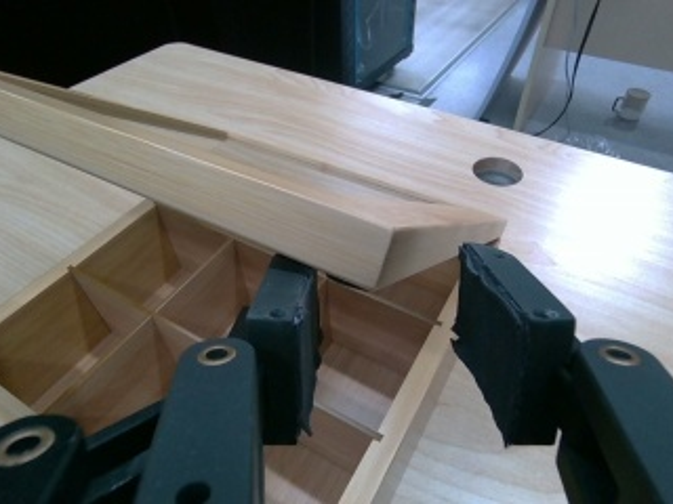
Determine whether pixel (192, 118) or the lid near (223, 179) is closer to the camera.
The lid near (223, 179)

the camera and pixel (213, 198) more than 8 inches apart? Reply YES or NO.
NO

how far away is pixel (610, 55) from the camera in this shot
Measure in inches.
54.6 inches

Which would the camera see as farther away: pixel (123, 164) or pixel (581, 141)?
Pixel (581, 141)

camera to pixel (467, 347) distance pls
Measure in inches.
3.6 inches

